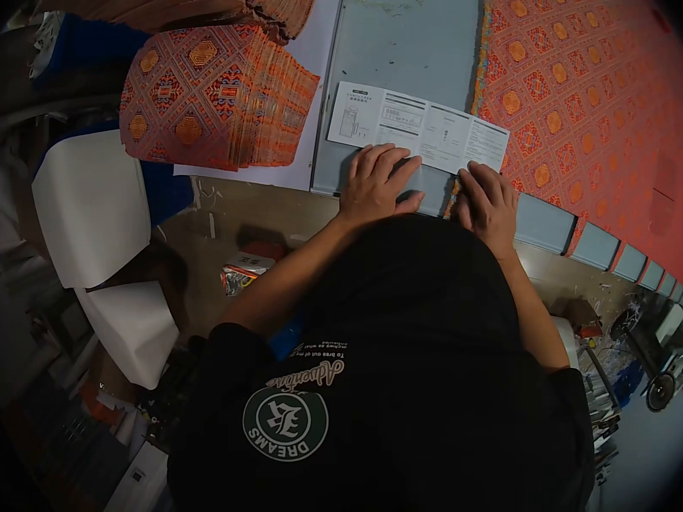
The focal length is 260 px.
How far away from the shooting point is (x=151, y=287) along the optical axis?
53.25 inches

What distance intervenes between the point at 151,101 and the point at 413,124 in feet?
1.213

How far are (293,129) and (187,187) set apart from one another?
1.428 m

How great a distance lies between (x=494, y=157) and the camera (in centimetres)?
34.6

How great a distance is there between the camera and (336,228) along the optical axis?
1.308 feet

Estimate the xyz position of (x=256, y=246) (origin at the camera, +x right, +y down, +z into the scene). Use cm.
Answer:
(-54.7, -6.1, 163.2)

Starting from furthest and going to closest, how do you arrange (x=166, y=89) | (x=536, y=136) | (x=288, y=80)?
(x=536, y=136)
(x=288, y=80)
(x=166, y=89)

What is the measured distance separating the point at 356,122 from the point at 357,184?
0.100 metres

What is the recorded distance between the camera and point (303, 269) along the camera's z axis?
0.370 meters

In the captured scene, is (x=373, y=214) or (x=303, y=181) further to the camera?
(x=303, y=181)

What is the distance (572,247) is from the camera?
369 mm

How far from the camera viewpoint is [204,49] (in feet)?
0.612

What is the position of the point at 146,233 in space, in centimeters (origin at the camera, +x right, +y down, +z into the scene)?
(-93.1, -10.6, 100.0)

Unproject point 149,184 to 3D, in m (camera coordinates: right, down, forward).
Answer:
(-1.298, -0.479, 1.379)

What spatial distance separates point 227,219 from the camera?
4.880 ft

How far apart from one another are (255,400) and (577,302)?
6.868 ft

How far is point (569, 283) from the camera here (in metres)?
1.241

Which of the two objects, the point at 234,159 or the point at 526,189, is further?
the point at 526,189

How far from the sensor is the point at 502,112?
0.311m

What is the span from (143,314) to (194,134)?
58.61 inches

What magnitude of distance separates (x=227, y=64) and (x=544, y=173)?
48.9cm

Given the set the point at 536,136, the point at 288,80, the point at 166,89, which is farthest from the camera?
the point at 536,136

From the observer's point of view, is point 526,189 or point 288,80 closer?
point 288,80
